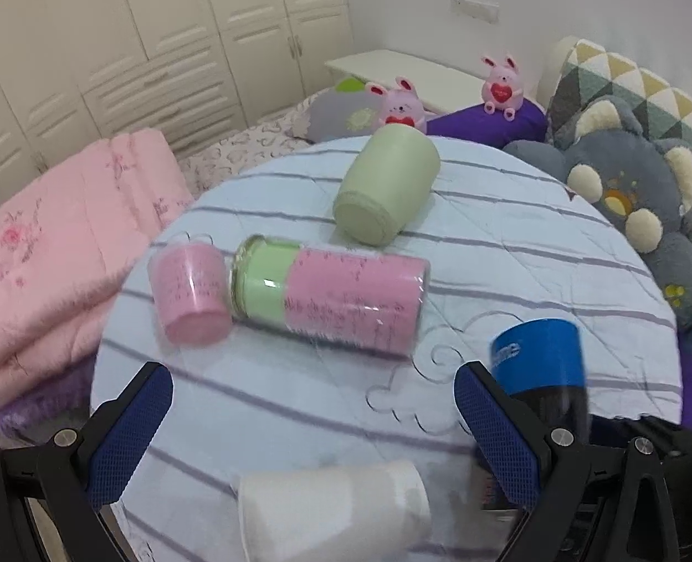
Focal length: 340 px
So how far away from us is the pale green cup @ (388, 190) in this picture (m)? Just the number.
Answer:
0.278
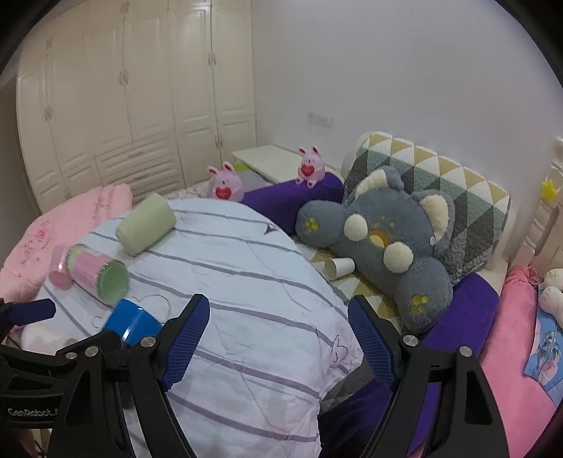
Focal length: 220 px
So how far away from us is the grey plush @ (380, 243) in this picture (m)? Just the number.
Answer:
0.619
